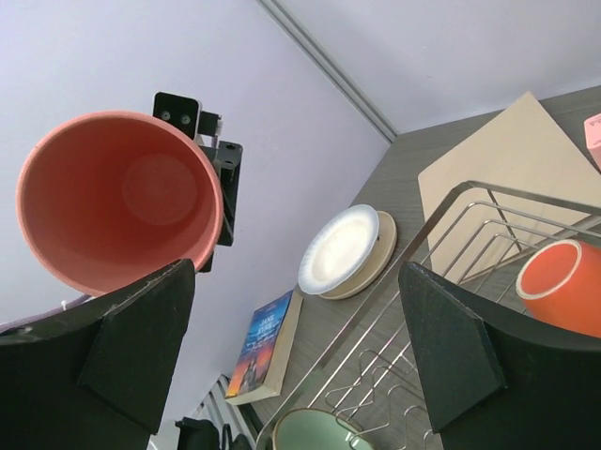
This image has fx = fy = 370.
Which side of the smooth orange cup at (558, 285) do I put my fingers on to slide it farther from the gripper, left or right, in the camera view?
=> left
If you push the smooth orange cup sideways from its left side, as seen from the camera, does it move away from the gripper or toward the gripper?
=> away from the gripper
